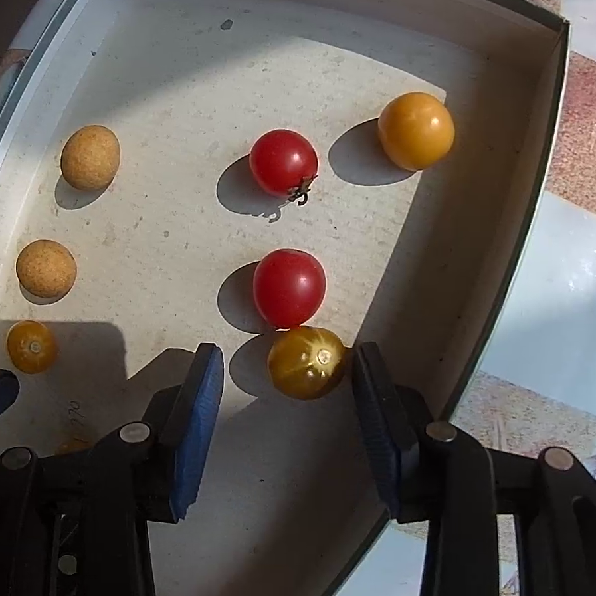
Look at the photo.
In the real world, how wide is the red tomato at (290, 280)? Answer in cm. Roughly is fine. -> about 2cm
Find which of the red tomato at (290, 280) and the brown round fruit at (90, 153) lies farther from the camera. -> the brown round fruit
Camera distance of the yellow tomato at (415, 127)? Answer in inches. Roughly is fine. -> about 4in
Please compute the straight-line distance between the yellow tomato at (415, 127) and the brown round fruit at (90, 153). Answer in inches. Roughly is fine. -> about 5in
